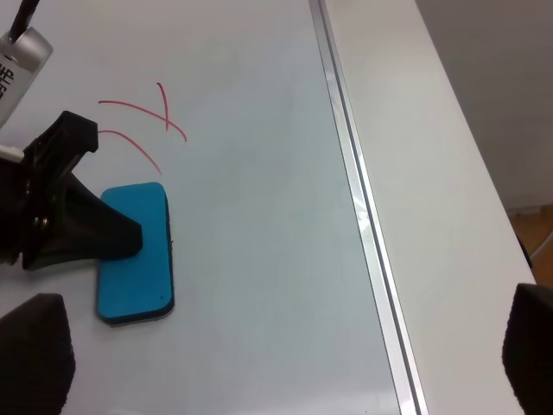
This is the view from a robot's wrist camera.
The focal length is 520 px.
**How close are the fingertips to the notes seen at (168, 124), distance-wise, in centimeters? A rough figure will do.**
roughly 42 centimetres

